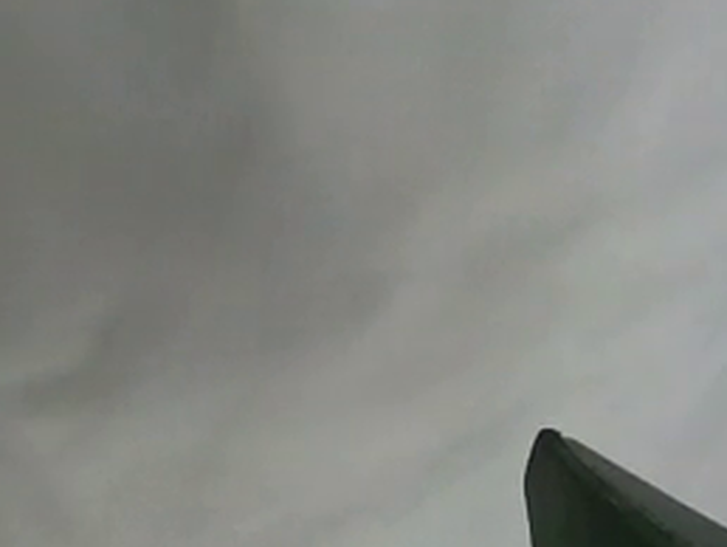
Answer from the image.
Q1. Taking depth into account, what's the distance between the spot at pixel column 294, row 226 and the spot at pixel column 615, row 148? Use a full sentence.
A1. The distance of the spot at pixel column 294, row 226 from the spot at pixel column 615, row 148 is about 6.2cm.

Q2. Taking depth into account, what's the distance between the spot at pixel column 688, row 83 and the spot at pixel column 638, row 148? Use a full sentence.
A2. The distance of the spot at pixel column 688, row 83 from the spot at pixel column 638, row 148 is about 1.4cm.

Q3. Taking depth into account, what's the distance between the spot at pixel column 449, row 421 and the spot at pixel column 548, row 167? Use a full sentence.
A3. The distance of the spot at pixel column 449, row 421 from the spot at pixel column 548, row 167 is about 4.6cm.

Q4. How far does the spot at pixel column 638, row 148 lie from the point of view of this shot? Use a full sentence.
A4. Looking through the camera, the spot at pixel column 638, row 148 is about 19.9cm away.

